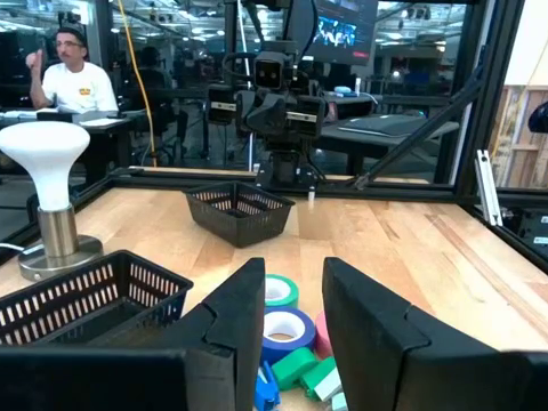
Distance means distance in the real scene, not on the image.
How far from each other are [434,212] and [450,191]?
0.12m

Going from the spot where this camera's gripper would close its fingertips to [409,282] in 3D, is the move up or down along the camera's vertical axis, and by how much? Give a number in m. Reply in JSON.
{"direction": "down", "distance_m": 0.077}

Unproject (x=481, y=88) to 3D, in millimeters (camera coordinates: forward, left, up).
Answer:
(691, -378, 214)

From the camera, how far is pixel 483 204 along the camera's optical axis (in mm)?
700

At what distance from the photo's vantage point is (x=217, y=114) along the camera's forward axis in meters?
0.60

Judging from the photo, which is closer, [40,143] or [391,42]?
[40,143]

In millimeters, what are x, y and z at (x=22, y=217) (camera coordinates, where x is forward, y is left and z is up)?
(2873, 2038, -97)

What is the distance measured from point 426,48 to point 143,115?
2.44 metres

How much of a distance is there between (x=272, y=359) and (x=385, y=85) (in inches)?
133.50

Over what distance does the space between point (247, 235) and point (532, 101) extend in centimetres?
394.9

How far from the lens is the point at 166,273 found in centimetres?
36.1

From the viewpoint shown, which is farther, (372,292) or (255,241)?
(255,241)

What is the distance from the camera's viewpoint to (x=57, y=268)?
432 mm

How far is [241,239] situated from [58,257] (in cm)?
23.8

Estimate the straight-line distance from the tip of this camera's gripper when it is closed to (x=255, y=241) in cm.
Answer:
44.5

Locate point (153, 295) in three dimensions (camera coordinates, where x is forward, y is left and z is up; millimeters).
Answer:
(373, 124, -92)

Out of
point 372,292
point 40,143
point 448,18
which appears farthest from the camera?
point 448,18

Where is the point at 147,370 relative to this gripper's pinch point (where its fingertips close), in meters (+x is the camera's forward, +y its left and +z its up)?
(-0.075, 0.017, 0.005)

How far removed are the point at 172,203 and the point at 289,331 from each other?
43.1 cm

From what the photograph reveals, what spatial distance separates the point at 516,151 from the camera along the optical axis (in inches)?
142.83

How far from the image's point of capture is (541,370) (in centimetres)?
3.6

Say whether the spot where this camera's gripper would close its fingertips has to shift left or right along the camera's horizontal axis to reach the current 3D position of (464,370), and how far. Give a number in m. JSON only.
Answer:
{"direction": "right", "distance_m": 0.018}

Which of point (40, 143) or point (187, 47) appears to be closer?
point (40, 143)

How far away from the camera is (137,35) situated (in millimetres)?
3279

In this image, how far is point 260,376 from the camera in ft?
0.97

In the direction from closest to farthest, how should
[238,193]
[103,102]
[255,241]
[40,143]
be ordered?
[40,143]
[255,241]
[238,193]
[103,102]

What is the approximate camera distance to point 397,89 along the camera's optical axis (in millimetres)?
3320
